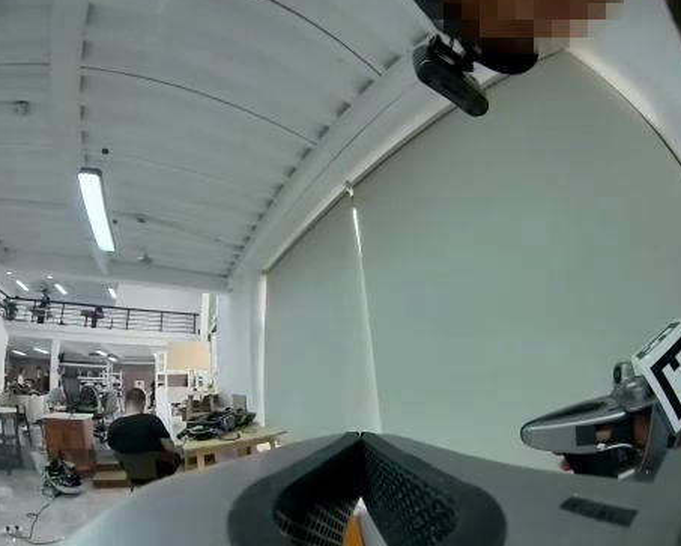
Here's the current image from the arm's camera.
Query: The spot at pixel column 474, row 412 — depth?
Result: The camera is 76.2 centimeters from the spot at pixel column 474, row 412.
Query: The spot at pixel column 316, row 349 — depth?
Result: The camera is 173.2 centimeters from the spot at pixel column 316, row 349.
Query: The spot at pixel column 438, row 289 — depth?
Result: The camera is 105.8 centimeters from the spot at pixel column 438, row 289.
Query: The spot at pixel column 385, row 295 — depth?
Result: The camera is 131.1 centimeters from the spot at pixel column 385, row 295.
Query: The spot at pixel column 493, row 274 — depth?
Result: The camera is 86.5 centimeters from the spot at pixel column 493, row 274.
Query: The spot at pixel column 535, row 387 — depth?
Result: The camera is 61.2 centimeters from the spot at pixel column 535, row 387.
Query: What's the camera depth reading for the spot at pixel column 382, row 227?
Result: The spot at pixel column 382, row 227 sits about 145.0 centimeters away.
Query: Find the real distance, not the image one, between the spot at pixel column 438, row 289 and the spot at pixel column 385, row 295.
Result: approx 33.6 centimeters
